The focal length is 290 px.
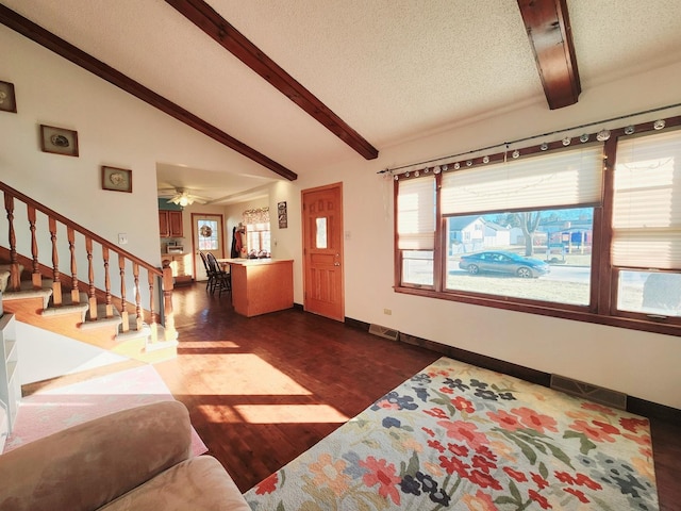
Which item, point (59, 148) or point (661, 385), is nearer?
point (661, 385)

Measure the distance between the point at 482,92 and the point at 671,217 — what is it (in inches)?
63.5

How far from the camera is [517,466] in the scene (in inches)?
62.9

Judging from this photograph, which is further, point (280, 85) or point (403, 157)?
point (403, 157)

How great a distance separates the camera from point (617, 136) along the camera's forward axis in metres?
2.09

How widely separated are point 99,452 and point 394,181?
3293 mm

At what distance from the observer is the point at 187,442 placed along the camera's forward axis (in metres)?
1.17

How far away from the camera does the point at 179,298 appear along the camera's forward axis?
19.5ft

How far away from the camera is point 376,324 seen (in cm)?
379

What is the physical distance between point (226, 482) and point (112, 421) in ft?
1.67

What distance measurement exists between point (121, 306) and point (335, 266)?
2.61 metres

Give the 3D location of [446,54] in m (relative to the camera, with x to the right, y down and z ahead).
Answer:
(0.80, -1.51, 2.15)

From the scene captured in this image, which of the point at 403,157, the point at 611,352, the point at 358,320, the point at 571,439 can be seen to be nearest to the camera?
the point at 571,439

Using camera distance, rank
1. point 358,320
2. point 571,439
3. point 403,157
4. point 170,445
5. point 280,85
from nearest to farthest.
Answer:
point 170,445 → point 571,439 → point 280,85 → point 403,157 → point 358,320

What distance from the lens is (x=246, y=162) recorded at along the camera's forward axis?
4.46 metres

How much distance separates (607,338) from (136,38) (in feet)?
15.6

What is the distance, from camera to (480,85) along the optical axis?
2.36 m

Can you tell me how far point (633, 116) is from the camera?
203 cm

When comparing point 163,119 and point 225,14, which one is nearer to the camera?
point 225,14

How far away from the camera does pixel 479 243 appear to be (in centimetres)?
292

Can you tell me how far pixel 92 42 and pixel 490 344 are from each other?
4.91m

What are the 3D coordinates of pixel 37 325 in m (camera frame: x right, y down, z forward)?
(-2.54, 0.58, 2.40)

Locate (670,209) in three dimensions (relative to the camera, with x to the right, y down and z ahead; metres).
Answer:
(2.25, -0.32, 1.95)
